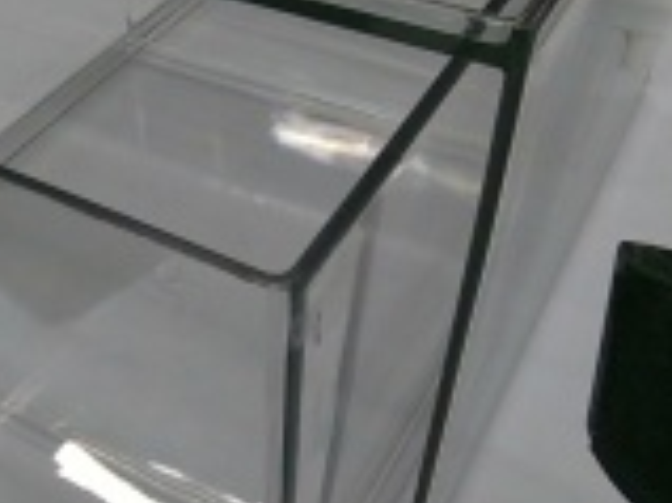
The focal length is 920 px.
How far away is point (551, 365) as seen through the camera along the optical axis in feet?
0.678

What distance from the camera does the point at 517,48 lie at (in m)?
0.085

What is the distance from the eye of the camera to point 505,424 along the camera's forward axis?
19.4cm

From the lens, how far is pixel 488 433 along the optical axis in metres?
0.192

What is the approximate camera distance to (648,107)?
0.280 metres

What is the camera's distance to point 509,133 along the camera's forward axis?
0.090 metres

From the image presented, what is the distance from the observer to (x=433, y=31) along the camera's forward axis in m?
0.087

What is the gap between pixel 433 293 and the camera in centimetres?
10.5

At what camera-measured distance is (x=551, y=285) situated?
22.3cm
